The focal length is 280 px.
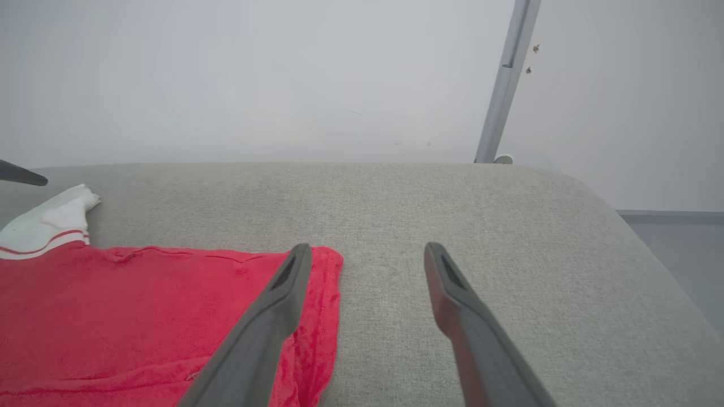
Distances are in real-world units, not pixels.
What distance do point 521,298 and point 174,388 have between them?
10.77 inches

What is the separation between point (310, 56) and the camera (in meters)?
0.489

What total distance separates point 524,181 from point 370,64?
1.057 feet

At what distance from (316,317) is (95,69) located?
0.633 metres

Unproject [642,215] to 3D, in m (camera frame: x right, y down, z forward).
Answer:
(0.810, 0.034, 0.782)

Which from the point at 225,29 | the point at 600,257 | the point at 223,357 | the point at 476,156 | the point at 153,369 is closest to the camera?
the point at 223,357

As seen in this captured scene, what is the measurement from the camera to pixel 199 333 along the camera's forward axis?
8.40 inches

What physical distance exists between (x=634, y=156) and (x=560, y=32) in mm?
405

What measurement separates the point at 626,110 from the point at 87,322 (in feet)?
3.127

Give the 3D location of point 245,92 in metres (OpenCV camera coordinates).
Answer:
(-0.222, -0.211, 0.527)

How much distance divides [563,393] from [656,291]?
0.154m

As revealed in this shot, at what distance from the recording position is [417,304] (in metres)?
0.237

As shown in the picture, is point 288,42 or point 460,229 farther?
point 288,42

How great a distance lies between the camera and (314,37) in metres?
0.471

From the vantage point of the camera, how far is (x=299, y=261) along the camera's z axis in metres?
0.096

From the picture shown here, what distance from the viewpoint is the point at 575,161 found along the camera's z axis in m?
0.687

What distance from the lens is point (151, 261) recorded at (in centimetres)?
26.3

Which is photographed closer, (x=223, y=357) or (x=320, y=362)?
(x=223, y=357)

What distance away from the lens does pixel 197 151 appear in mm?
605

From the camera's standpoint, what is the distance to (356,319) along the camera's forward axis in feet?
0.744

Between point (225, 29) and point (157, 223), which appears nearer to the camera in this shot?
point (157, 223)

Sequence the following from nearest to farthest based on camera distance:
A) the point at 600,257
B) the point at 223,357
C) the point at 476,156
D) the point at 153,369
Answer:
the point at 223,357
the point at 153,369
the point at 600,257
the point at 476,156

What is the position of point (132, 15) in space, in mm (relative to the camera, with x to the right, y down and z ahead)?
(-379, -310, 439)
